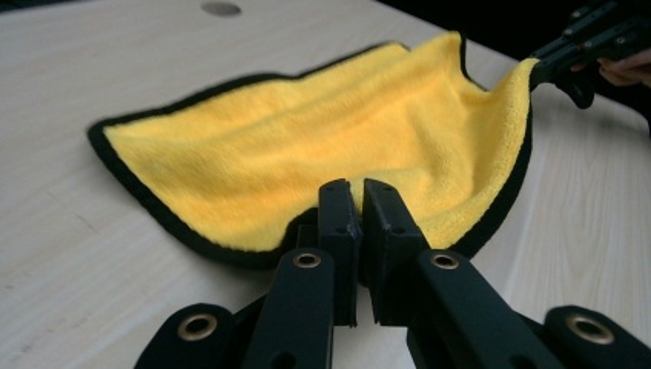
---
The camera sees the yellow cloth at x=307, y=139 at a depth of 0.25 m.
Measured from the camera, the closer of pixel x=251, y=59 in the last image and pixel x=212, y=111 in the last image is pixel x=212, y=111 in the last image.
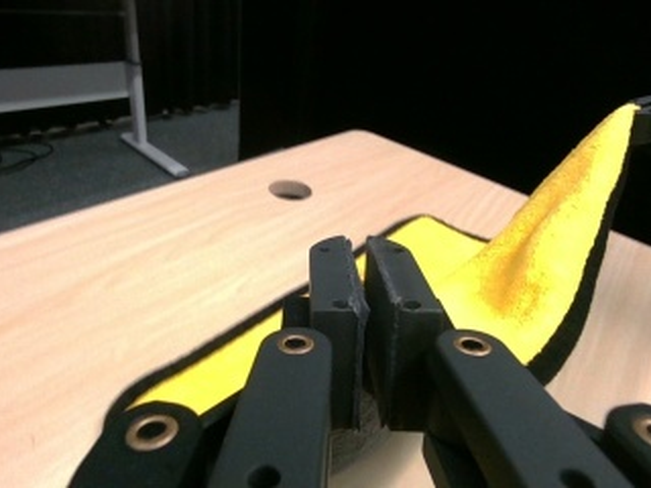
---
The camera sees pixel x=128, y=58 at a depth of 1.86 m.
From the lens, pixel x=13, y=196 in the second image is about 1.63 m away.
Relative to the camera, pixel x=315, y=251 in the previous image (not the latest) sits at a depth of 0.07 m.
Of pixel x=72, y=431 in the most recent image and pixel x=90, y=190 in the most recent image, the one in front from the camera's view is pixel x=72, y=431 in the most recent image.
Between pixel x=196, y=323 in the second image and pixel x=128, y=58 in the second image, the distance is 1.92 m.
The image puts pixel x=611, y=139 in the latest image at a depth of 0.28 m.
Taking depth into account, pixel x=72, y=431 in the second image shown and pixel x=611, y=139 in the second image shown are 0.37 m apart.
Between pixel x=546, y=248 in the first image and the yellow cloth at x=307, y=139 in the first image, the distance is 0.19 m.
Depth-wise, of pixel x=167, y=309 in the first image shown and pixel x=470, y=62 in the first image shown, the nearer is pixel x=167, y=309 in the first image shown.
